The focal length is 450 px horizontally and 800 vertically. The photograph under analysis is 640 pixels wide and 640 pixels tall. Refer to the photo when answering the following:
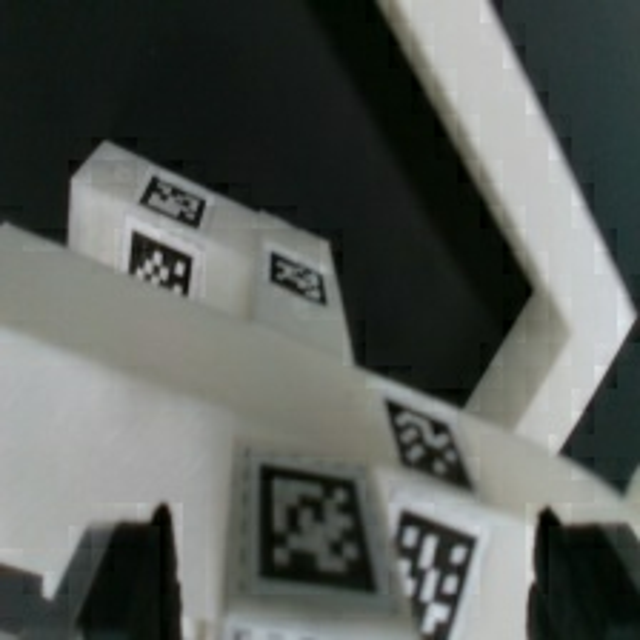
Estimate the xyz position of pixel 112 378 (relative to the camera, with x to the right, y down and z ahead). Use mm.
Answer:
(-42, 7, 90)

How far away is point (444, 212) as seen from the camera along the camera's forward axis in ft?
0.635

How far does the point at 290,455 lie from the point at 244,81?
108 mm

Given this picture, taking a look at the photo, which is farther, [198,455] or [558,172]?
[558,172]

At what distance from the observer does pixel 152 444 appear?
0.305 feet

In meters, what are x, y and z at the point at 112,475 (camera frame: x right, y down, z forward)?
(-0.043, 0.019, 0.093)

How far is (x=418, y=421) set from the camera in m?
0.119

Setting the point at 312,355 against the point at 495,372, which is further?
the point at 495,372

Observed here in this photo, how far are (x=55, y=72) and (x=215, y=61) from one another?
0.059 meters

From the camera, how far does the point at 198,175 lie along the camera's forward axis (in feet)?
0.594

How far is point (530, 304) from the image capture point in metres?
0.203

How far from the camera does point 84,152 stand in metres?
0.175

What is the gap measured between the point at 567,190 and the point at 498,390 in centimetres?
5.8

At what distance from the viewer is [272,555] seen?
7.8 cm

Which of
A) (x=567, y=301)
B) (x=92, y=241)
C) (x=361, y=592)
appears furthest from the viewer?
(x=567, y=301)

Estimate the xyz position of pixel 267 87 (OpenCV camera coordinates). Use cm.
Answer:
(-2.3, -5.0, 17.7)

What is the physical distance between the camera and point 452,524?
106 mm

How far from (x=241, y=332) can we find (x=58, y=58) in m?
0.109

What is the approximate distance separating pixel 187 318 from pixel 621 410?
0.699ft

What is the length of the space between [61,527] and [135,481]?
16mm

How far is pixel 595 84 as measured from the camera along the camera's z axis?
0.620 ft

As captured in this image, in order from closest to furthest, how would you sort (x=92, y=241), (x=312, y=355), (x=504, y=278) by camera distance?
(x=312, y=355) < (x=92, y=241) < (x=504, y=278)

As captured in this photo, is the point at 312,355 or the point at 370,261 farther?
the point at 370,261
